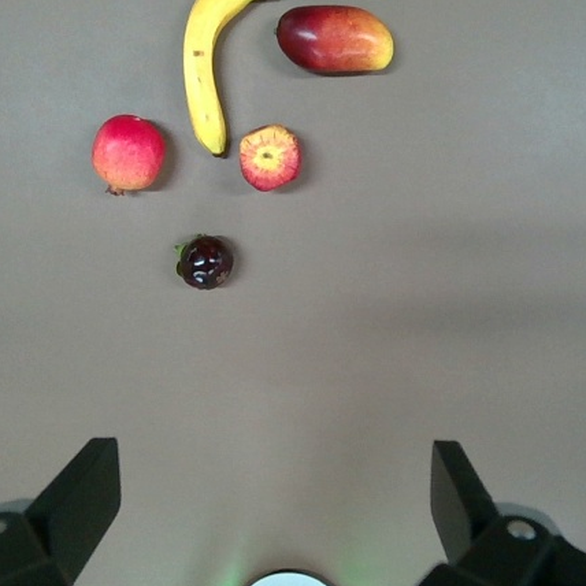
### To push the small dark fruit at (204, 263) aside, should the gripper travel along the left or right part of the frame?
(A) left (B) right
(A) left

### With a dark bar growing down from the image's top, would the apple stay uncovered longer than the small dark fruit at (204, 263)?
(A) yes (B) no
(B) no

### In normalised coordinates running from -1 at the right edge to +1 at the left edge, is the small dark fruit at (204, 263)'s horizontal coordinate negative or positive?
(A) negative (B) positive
(B) positive

